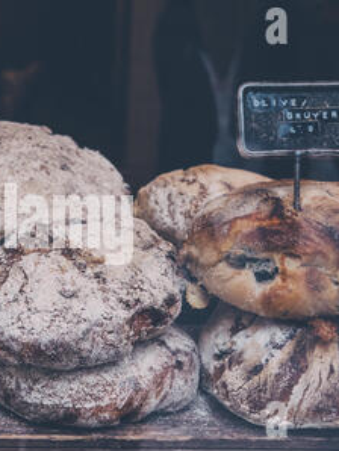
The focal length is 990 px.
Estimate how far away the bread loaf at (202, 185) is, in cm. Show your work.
Opposite edges: (135, 214), (271, 178)
Real size: about 12.9 cm
Apparent size = sqrt((271 - 135)^2 + (214 - 178)^2) = 141 px
Distance = focal length * real size / apparent size = 990 * 12.9 / 141 = 90.6 cm
